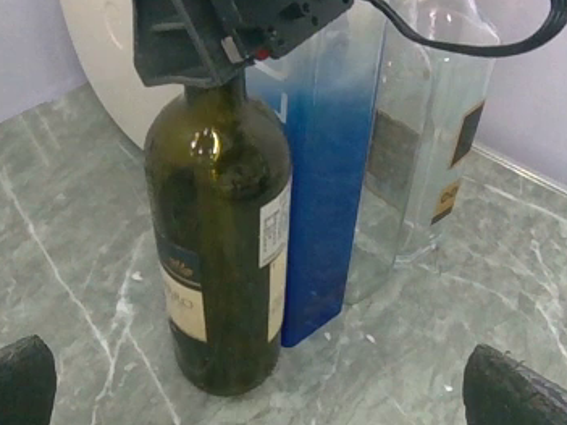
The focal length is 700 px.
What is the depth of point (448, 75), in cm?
44.3
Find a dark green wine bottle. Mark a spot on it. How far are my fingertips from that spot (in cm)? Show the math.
Where the fingertips would meet: at (256, 356), depth ≈ 14.9 cm
Dark green wine bottle: at (218, 160), depth ≈ 32.9 cm
Ahead = object depth − fingertip depth = 32.9 − 14.9 = 18.0 cm
Right of the fingertips ≈ -2.5 cm
Down from the fingertips ≈ -7.1 cm
Straight-line distance = √(ahead² + right² + down²) = √(18.0² + (-2.5)² + (-7.1)²) = 19.5 cm
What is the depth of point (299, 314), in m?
0.489
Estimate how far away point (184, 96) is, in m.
0.335
